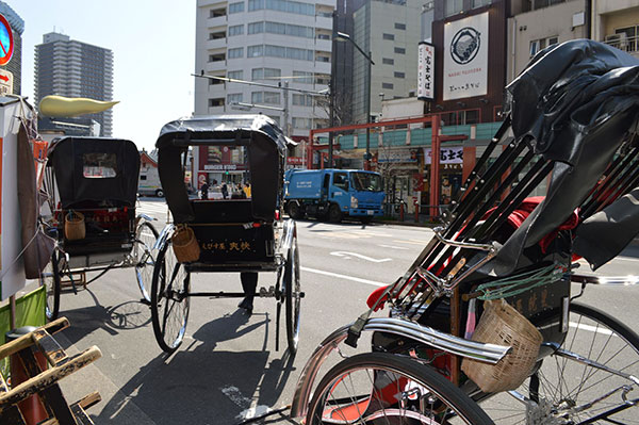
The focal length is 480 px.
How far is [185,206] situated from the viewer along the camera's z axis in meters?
5.18

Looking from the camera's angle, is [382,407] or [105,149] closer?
[382,407]

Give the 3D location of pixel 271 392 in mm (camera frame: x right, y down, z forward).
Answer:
(-410, 1522, 4062)

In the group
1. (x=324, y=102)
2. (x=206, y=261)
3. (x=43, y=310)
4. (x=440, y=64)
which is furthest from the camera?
(x=324, y=102)

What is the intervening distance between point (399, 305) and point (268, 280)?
19.9 feet

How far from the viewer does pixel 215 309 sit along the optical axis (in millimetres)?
6723

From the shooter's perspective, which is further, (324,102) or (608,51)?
(324,102)

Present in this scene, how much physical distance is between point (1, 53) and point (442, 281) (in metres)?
3.64

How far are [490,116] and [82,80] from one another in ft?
220

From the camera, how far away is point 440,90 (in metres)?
30.5

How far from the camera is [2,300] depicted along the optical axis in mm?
3309

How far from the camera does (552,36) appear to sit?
25.8 meters

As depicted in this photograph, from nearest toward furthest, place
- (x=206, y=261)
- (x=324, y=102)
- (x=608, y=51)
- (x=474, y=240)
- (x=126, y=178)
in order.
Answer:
(x=608, y=51), (x=474, y=240), (x=206, y=261), (x=126, y=178), (x=324, y=102)

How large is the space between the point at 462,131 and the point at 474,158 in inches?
130

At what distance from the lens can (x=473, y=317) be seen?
2.35 meters

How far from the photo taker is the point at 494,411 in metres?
3.57

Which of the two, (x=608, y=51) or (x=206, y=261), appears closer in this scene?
(x=608, y=51)

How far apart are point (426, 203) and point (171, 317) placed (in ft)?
91.4

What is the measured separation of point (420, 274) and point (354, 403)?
0.91 m

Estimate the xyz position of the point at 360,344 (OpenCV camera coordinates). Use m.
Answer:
(0.44, 1.43, 5.20)

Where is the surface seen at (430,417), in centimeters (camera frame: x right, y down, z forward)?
(54, 100, 234)

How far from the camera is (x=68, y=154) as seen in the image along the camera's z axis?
723 cm

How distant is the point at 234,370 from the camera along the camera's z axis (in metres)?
4.56
